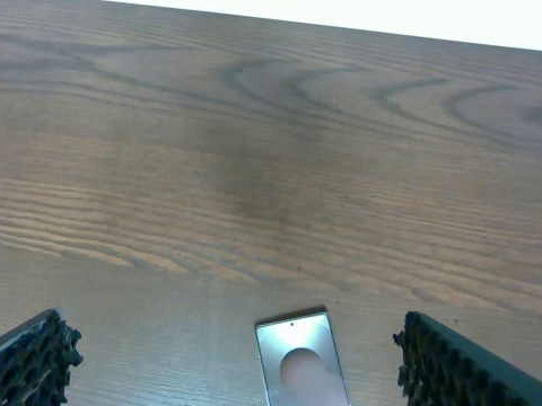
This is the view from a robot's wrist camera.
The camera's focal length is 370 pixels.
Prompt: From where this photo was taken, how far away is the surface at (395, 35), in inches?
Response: 20.1 in.

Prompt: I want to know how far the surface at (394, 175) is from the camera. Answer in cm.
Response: 44.5 cm.

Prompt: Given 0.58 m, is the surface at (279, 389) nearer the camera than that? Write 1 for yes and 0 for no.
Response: 1

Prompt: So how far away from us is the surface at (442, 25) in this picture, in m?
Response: 0.498 m.

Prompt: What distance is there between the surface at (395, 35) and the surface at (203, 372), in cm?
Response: 48.7 cm.

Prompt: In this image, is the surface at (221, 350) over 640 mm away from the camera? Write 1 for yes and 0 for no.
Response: 0

